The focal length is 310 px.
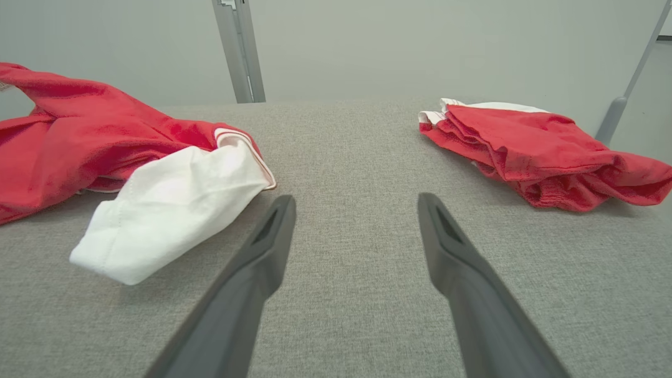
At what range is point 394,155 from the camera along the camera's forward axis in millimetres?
316

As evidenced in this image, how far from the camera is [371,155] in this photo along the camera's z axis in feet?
1.039

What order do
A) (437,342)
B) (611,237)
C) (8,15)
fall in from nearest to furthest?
(437,342) < (611,237) < (8,15)

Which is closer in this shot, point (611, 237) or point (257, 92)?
point (611, 237)

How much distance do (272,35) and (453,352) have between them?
0.713 m

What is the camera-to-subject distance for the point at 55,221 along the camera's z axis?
0.252 metres

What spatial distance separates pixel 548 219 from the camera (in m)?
0.242

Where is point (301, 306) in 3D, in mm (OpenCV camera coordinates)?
(-21, 73, 193)

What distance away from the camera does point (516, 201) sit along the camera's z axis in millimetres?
260

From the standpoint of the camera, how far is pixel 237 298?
0.071 meters

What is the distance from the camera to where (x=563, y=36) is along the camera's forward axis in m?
0.672

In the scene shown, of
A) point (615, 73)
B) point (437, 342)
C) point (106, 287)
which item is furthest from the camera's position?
point (615, 73)

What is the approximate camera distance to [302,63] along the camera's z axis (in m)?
0.726

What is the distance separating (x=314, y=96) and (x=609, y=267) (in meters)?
0.682

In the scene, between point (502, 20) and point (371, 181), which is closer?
point (371, 181)

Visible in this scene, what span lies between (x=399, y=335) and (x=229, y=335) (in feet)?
0.457

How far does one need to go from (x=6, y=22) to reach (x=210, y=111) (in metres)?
0.653

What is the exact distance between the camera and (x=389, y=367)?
0.166 m

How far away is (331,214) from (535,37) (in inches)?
28.84

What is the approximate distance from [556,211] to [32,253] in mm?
413

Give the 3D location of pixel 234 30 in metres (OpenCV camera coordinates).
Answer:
(-0.227, -0.355, 0.676)

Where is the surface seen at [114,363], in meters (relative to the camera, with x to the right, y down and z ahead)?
(-0.123, 0.098, 0.172)

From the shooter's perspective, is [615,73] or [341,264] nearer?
[341,264]
